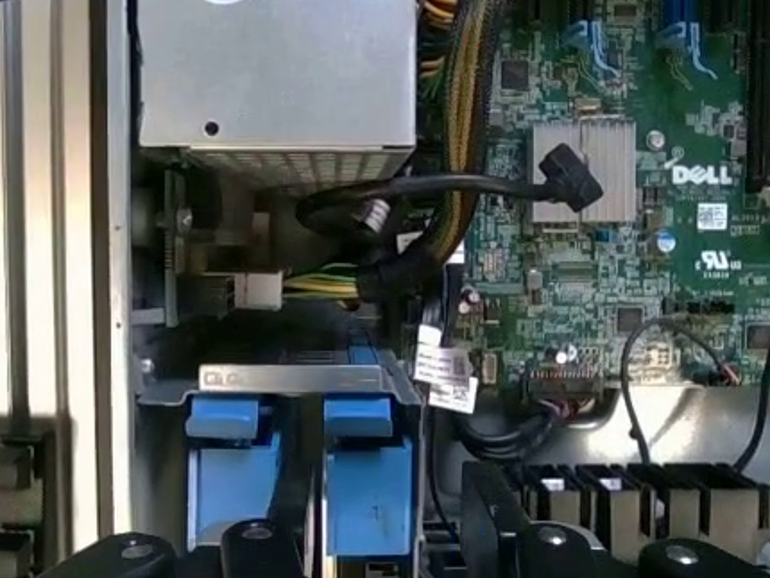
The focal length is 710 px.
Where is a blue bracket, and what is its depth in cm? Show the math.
Pixel: (366, 482)
Opposite edges: (368, 450), (371, 556)
Apparent size = √((371 - 368)² + (556 - 450)²) = 106 px
Real size ≈ 2.6 cm
Depth = focal length · real size / apparent size = 710 · 2.6 / 106 = 17.4 cm
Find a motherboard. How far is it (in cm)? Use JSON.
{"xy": [704, 31], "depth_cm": 30.3}
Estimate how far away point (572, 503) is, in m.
0.238
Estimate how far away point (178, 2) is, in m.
0.156
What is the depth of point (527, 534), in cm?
10.8
